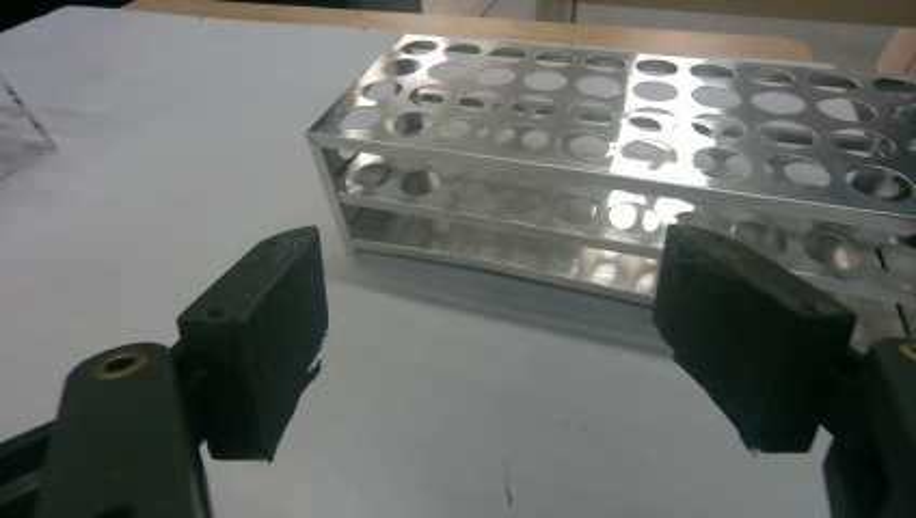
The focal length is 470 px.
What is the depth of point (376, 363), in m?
0.199
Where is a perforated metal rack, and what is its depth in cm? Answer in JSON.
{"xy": [517, 156], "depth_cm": 17.2}
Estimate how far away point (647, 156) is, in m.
0.167
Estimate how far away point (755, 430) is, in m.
0.075
